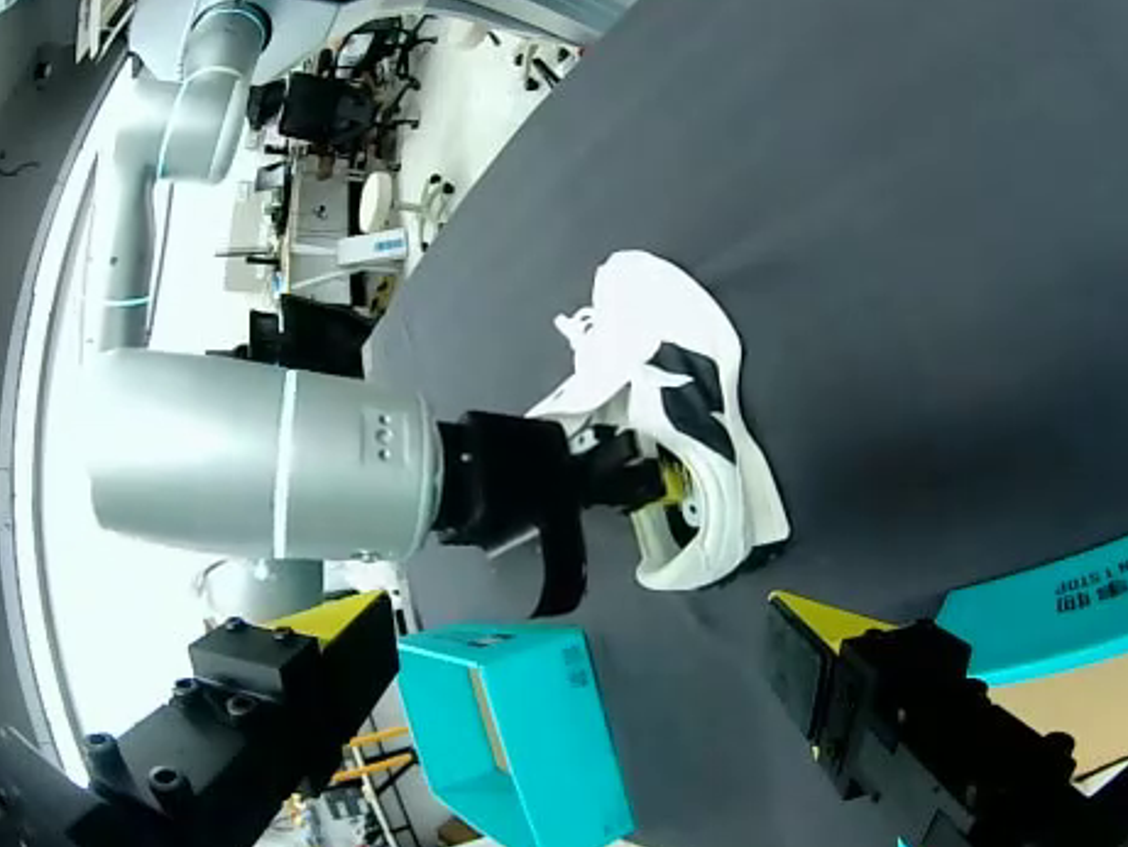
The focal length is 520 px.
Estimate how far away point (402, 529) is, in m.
0.233
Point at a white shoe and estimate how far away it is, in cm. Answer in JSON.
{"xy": [671, 422], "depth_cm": 35.6}
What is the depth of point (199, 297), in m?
2.734
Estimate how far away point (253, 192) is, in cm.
309.7
